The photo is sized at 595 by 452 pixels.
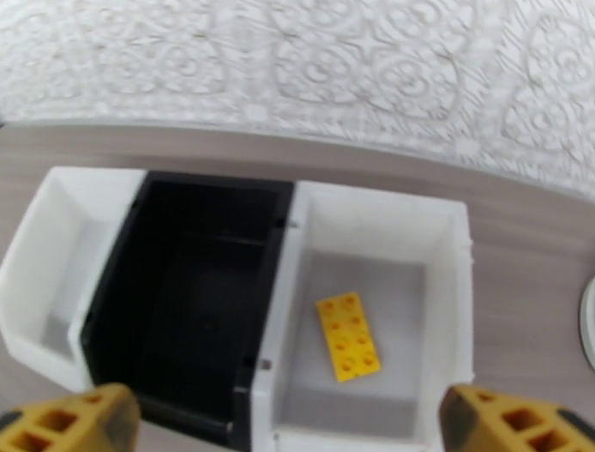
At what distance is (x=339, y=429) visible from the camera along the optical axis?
224 mm

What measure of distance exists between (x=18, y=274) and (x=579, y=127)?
0.57 m

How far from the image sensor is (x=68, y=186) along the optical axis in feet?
0.95

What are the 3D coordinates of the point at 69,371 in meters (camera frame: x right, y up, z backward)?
(-0.174, -0.110, -0.212)

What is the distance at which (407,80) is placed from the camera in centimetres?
31.5

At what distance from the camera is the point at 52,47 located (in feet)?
1.16

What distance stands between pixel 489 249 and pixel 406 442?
0.19m

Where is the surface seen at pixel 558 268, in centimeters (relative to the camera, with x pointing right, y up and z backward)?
(25.9, -4.0, -27.7)

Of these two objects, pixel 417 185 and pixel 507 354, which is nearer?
pixel 507 354

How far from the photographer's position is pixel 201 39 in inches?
12.88

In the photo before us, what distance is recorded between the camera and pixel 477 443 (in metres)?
0.07

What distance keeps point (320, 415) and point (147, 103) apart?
0.41 metres

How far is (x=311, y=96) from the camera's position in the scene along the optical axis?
36.4cm

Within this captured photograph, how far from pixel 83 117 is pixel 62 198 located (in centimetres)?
25.4

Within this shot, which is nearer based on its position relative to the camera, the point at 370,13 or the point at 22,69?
the point at 370,13

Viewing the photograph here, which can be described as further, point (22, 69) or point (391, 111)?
point (22, 69)

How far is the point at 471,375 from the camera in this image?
0.17 m
